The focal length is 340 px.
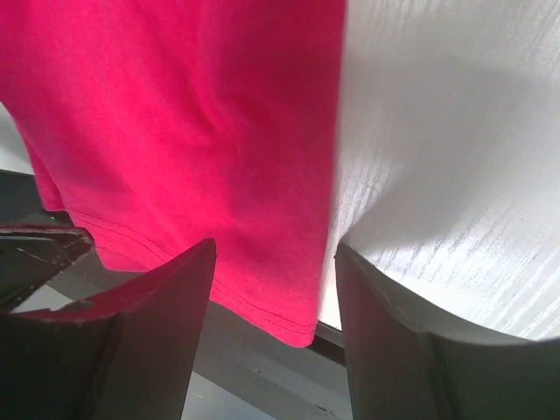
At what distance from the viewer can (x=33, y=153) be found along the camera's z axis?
8.20 inches

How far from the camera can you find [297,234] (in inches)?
6.05

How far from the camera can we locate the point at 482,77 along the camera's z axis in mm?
97

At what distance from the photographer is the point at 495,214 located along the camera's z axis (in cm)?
12.0

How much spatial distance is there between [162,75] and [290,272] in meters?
0.11

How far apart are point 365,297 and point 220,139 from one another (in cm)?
8.9

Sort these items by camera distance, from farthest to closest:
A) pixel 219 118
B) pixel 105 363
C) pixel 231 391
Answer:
1. pixel 231 391
2. pixel 219 118
3. pixel 105 363

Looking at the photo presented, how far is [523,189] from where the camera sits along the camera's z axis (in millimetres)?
111

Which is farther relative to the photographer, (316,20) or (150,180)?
(150,180)

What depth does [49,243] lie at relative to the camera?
160 millimetres

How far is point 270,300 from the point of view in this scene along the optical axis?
0.615ft

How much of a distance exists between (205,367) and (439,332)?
10.48 inches

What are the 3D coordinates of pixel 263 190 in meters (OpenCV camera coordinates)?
(-0.009, -0.015, 0.147)

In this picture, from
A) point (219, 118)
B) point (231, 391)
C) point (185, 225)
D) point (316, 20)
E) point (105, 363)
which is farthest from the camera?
point (231, 391)

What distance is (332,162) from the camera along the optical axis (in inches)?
5.11

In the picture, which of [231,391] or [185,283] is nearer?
[185,283]

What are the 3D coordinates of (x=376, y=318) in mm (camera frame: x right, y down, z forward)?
(25, 26, 91)

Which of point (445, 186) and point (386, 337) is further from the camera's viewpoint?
point (445, 186)

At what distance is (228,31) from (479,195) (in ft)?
0.34

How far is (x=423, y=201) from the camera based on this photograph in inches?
5.02

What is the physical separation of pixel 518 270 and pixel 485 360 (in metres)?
0.11

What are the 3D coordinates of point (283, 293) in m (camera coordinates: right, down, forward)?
(-0.001, 0.039, 0.182)

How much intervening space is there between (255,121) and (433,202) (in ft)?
0.25
